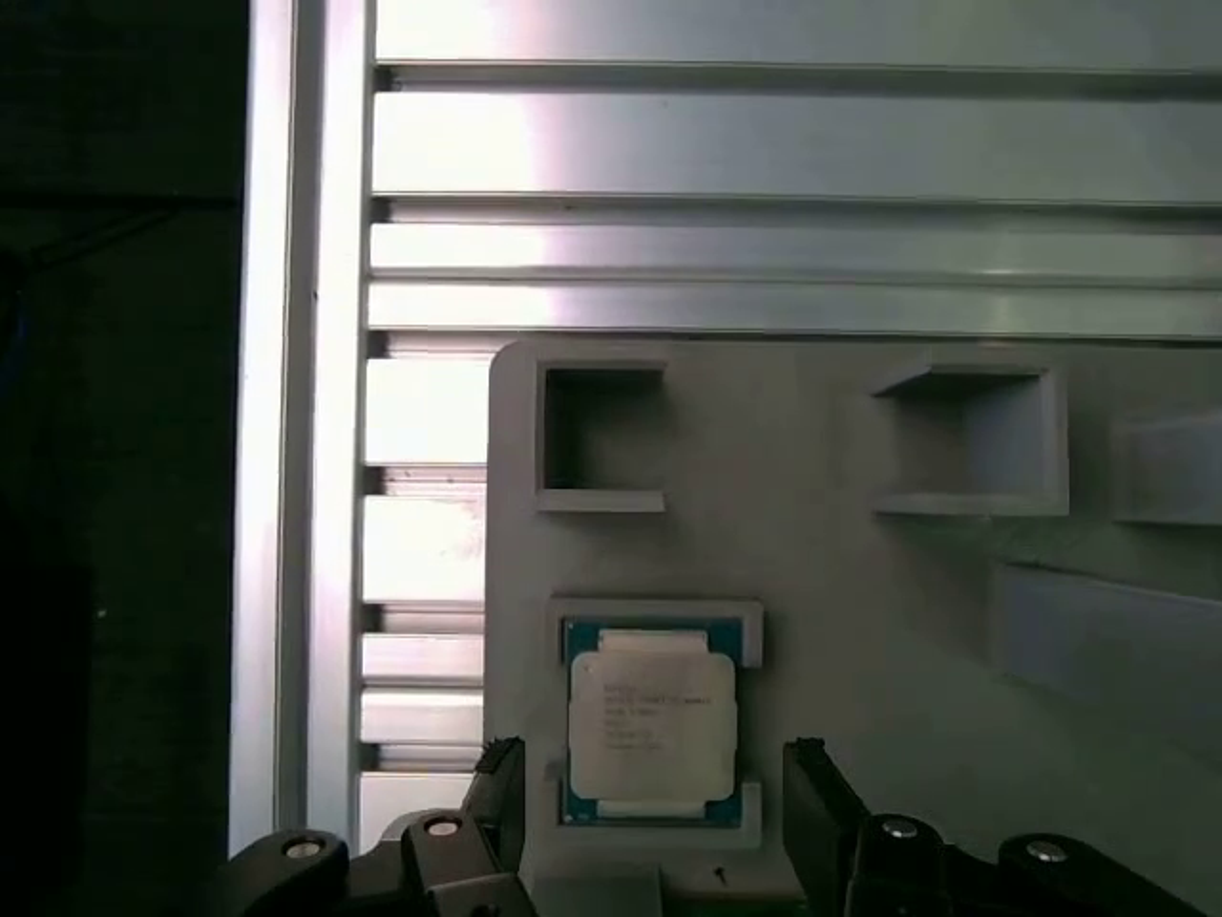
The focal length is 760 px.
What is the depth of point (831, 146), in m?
0.22
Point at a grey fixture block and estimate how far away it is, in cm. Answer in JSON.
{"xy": [982, 444], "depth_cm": 20.3}
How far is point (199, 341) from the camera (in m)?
1.05
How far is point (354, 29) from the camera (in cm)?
22.3
